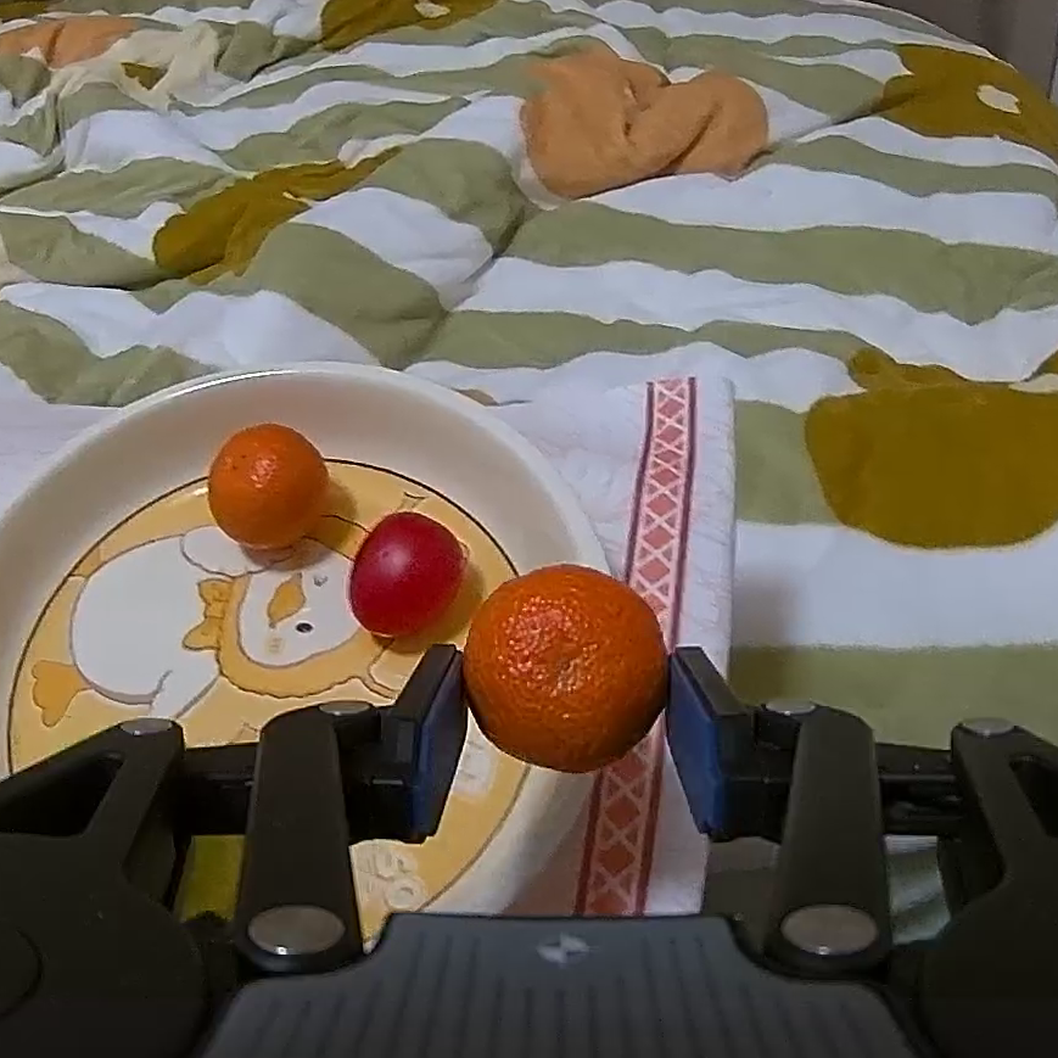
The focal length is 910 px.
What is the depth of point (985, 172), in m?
0.698
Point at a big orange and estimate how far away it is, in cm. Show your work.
Pixel: (563, 650)
Edges: (565, 565), (565, 771)
Span in pixels = 771 - 565 = 206 px
Real span ≈ 3.3 cm
Depth = focal length × real span / span in pixels = 910 × 3.3 / 206 = 14.6 cm
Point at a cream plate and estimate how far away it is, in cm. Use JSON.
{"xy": [104, 602], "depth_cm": 25.8}
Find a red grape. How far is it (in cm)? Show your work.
Pixel: (408, 567)
Edges: (372, 631), (437, 522)
Span in pixels = √((437 - 372)² + (631 - 522)²) = 127 px
Real span ≈ 3.5 cm
Depth = focal length × real span / span in pixels = 910 × 3.5 / 127 = 25.1 cm
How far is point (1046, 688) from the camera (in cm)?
34.1
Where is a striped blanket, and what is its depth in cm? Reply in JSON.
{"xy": [104, 200], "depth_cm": 74.0}
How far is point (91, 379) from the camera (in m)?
0.577
